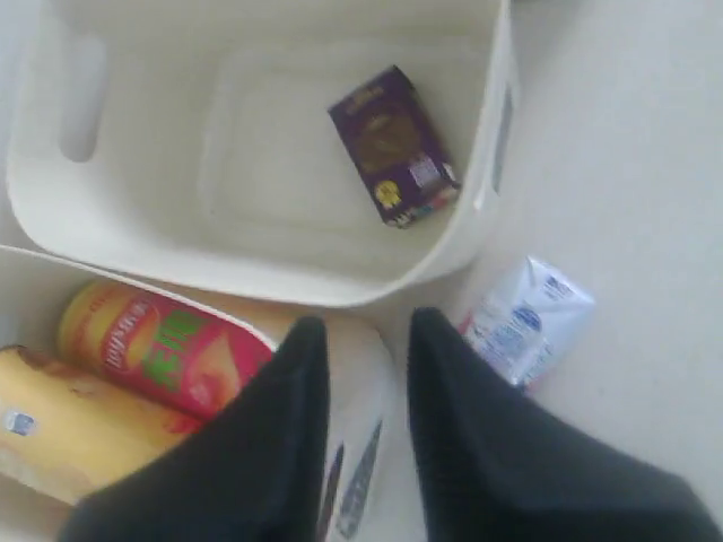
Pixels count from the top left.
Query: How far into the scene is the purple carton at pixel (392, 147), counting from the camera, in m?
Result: Approx. 0.324 meters
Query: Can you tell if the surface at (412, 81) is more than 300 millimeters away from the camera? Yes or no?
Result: Yes
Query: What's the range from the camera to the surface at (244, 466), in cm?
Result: Approx. 6.5 centimeters
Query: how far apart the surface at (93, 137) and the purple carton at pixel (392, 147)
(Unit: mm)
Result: Approx. 187 millimeters
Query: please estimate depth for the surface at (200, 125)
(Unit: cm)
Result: Approx. 40.4 centimeters
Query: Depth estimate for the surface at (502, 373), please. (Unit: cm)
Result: Approx. 28.4 centimeters
